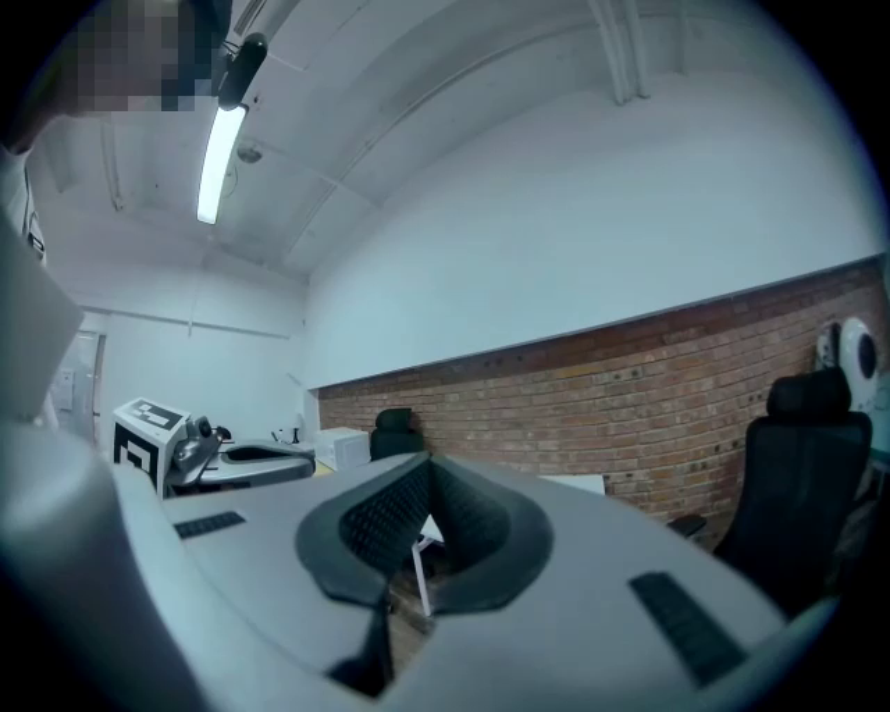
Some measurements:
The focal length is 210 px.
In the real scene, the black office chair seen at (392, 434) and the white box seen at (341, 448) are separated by 376 millimeters, point to point.
